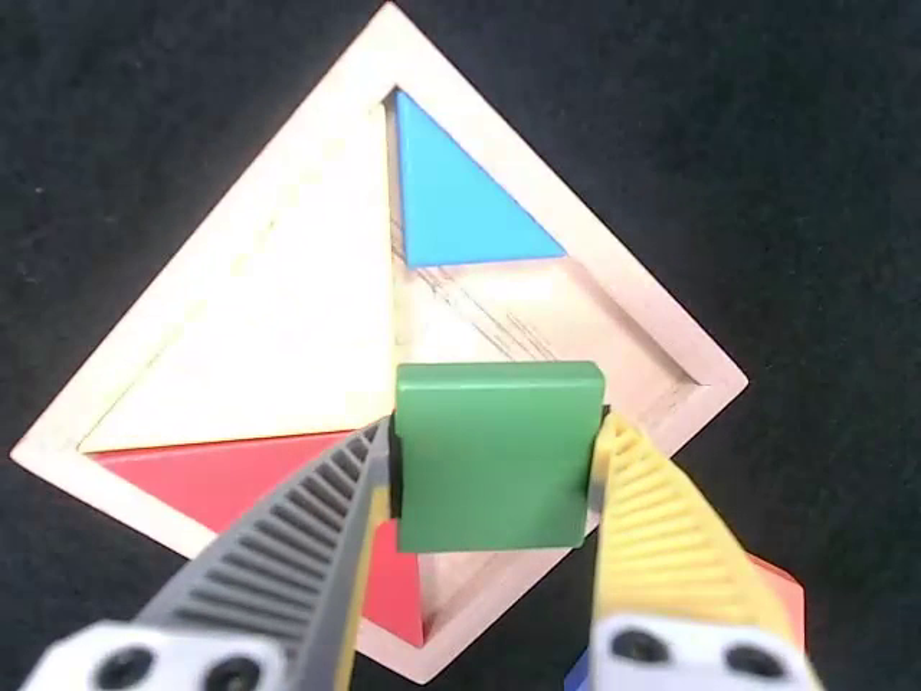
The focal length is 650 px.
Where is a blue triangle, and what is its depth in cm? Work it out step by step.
Location: (448, 195)
Edges: (403, 250), (484, 168)
Span in pixels = sqrt((484 - 403)^2 + (250 - 168)^2) = 115 px
True span: about 2.5 cm
Depth = focal length * true span / span in pixels = 650 * 2.5 / 115 = 14.1 cm
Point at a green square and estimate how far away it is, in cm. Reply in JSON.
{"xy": [497, 434], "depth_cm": 12.4}
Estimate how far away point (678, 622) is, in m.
0.076
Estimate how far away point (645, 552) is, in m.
0.093
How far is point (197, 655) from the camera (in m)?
0.070
